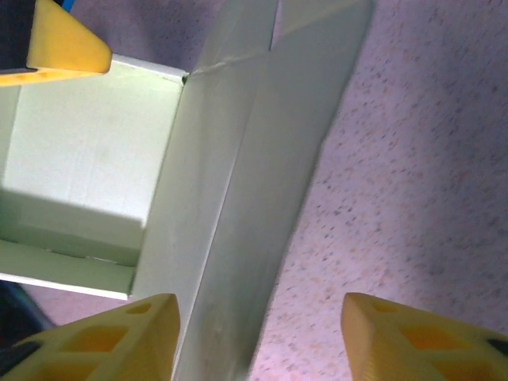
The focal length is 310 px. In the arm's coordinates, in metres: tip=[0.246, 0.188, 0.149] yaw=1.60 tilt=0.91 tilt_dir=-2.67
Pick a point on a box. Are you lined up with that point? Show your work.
Box: at (148, 184)
Where the gripper would land if lowered vertically: (360, 304)
Error right in the image ≈ -0.127 m
Error up in the image ≈ 0.084 m
Image right, in the arm's axes = (cos(yaw), sin(yaw)) = (cos(1.60), sin(1.60)) = (-0.029, 1.000)
Image up, in the arm's axes = (-sin(yaw), cos(yaw)) = (-1.000, -0.029)
Move = error right × image right + error up × image up = -0.127 × (-0.029, 1.000) + 0.084 × (-1.000, -0.029) = (-0.080, -0.129) m
Goal = tip + move = (0.246, 0.188) + (-0.080, -0.129) = (0.166, 0.059) m
Length of the move = √((-0.080)² + (-0.129)²) = 0.152 m
Lined up (within 0.02 m)? 0.152 ≥ 0.02, so no
